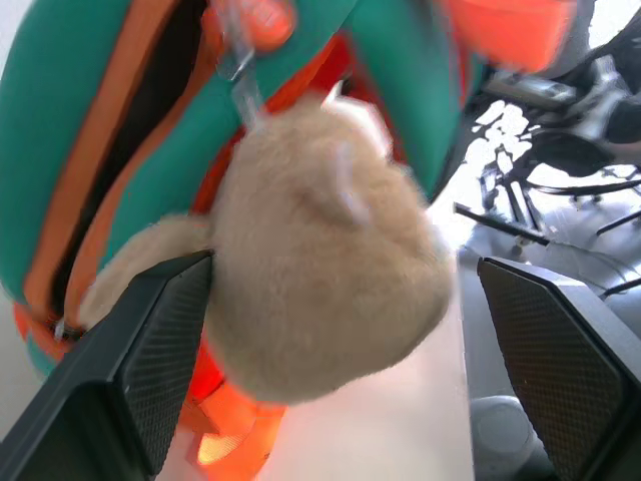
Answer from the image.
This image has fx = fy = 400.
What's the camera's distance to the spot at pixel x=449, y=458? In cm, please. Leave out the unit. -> 28.6
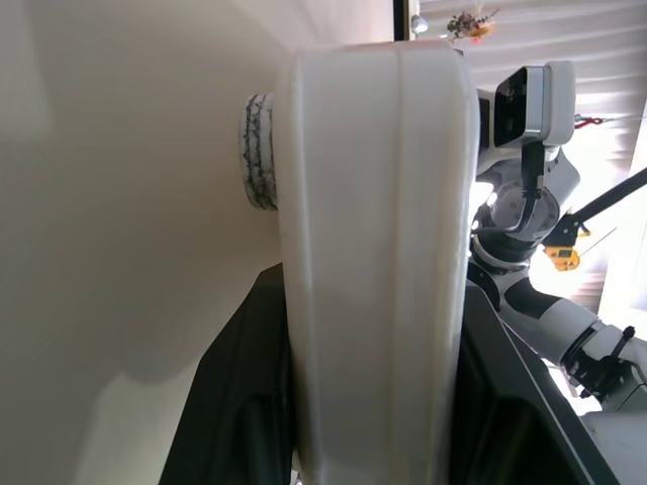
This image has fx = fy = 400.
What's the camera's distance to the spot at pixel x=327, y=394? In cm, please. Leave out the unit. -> 6.3
